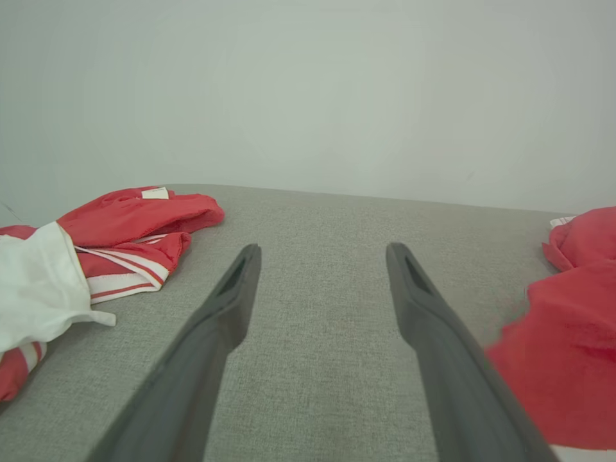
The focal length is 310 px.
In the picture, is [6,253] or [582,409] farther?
[6,253]

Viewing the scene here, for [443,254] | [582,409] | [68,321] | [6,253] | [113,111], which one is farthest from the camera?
[113,111]

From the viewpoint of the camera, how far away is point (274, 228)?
0.371 m

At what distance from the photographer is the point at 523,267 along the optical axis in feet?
1.022

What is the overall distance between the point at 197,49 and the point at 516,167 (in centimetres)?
65.3

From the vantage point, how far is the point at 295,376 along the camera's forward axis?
0.208 metres

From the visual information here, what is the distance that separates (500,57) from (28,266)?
0.707m

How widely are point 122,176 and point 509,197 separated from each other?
0.839m

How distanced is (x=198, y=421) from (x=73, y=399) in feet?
0.637

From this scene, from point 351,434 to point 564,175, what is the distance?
696 millimetres

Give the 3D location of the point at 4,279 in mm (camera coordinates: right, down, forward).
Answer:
(-223, 35, 224)

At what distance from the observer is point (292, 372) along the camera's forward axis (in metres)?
0.210

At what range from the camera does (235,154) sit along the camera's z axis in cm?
65.2

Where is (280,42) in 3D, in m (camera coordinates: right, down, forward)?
(-0.048, -0.331, 0.554)

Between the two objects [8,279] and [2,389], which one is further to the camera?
[8,279]

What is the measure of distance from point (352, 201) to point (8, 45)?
2.408 feet

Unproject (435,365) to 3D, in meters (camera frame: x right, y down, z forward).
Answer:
(0.030, 0.032, 0.071)

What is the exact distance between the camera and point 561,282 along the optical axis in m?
0.234

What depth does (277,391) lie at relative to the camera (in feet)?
0.655

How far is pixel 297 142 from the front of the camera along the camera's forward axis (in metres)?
0.629

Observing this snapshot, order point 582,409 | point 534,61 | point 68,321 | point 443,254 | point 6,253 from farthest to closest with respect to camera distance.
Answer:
point 534,61, point 443,254, point 6,253, point 68,321, point 582,409

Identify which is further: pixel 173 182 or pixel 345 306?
pixel 173 182

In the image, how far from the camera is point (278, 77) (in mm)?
580
